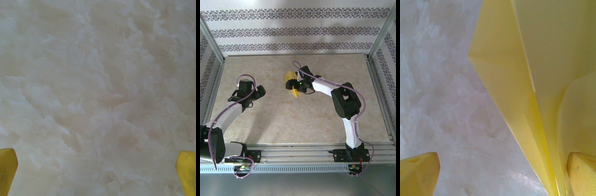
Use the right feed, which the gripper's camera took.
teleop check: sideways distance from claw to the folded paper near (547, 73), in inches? 1.2 inches right
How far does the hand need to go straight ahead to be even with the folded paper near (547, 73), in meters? approximately 0.039 meters
